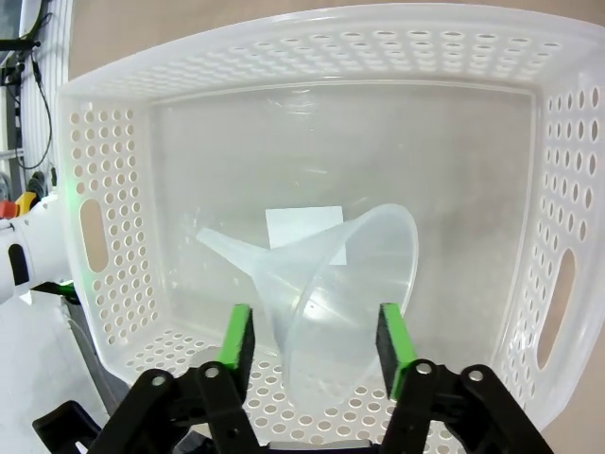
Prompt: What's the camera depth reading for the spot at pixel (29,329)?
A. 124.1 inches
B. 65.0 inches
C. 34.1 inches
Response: B

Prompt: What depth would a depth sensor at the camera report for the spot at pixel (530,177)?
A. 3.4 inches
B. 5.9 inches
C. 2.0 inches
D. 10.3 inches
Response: B

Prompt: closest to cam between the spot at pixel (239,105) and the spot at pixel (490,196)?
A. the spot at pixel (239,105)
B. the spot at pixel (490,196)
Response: B

